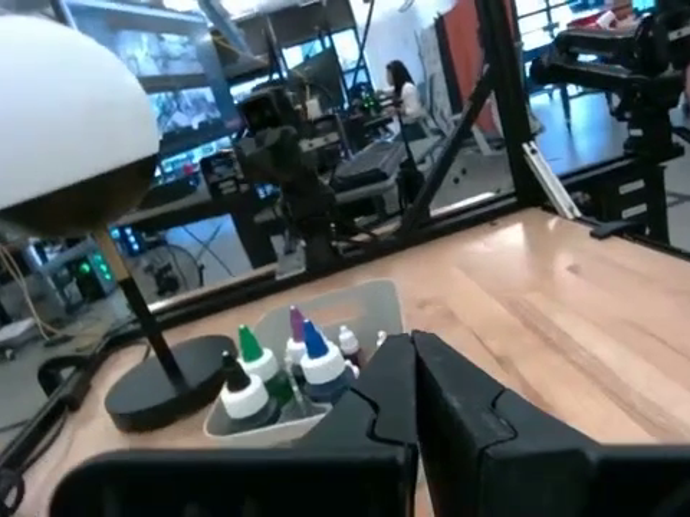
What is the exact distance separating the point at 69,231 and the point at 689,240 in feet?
8.476

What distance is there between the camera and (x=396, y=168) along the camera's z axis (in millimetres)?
1109

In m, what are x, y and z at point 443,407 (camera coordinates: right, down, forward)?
(0.016, 0.024, 0.075)

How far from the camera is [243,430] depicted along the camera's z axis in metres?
0.292

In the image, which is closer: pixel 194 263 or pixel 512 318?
pixel 512 318

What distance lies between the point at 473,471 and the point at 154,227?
135.6 cm

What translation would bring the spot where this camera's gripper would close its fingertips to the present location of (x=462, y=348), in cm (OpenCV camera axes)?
(9.9, 6.7, 33.6)

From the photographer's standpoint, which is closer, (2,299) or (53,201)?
(53,201)

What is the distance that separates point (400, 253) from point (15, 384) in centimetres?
346.2

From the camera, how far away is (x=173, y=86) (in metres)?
1.415

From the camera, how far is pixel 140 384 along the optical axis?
539mm

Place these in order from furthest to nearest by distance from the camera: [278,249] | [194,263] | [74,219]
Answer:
[194,263]
[278,249]
[74,219]

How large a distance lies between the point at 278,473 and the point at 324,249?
2.406 feet

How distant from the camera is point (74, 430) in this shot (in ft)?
1.785

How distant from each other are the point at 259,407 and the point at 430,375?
0.237 meters

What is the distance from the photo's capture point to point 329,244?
770mm

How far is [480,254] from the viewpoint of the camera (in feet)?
2.128

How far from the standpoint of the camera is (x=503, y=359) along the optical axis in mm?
406

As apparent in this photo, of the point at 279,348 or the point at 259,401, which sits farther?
the point at 279,348

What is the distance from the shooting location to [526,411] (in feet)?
0.217

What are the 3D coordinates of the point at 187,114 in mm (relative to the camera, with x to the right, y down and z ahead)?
(-483, -444, 1453)

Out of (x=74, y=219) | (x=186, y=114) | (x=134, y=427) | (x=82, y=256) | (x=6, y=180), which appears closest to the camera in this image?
(x=6, y=180)

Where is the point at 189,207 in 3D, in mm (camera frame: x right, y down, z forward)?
(-405, -133, 1229)

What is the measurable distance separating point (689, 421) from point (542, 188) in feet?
1.727

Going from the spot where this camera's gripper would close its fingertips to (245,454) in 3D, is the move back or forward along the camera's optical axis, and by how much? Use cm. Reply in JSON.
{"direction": "back", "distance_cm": 7.3}

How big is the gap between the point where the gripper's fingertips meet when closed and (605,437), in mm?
260

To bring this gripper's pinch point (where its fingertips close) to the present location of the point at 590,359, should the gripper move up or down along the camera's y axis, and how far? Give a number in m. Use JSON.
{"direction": "down", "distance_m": 0.062}
